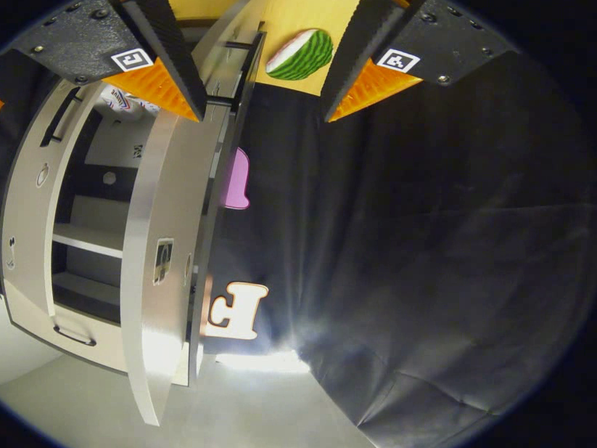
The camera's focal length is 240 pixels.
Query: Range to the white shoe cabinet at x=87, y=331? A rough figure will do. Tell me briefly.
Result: About 272 mm.
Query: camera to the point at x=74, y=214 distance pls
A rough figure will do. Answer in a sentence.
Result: The point at x=74, y=214 sits about 464 mm away.
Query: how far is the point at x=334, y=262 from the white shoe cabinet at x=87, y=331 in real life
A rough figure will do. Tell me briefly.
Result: Around 828 mm.
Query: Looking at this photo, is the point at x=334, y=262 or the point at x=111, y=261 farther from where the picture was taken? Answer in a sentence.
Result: The point at x=334, y=262 is further away.
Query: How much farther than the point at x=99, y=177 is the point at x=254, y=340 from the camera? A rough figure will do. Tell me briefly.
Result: 483 mm.
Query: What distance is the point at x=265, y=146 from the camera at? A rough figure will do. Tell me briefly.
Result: Maybe 905 mm.
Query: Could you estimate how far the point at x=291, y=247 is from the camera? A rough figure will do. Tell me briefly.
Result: Approximately 982 mm.
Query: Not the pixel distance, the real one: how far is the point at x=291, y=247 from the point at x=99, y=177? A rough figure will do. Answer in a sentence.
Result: I'd say 795 mm.
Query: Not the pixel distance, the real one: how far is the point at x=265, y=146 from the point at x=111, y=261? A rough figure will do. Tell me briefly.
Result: About 759 mm.
